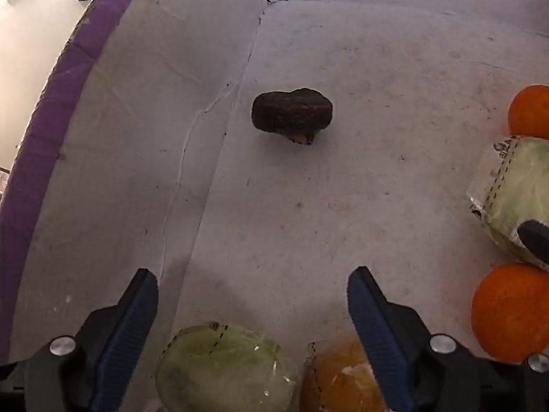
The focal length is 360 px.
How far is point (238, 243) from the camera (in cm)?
19.0
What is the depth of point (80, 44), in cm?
11.0
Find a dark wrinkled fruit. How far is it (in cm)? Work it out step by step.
Position in the image: (295, 114)
Edge pixels: (255, 99), (329, 124)
Apparent size = √((329 - 255)² + (124 - 99)²) = 78 px
Actual size ≈ 4.1 cm
Depth = focal length · actual size / apparent size = 360 · 4.1 / 78 = 18.9 cm
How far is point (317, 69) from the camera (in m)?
0.217
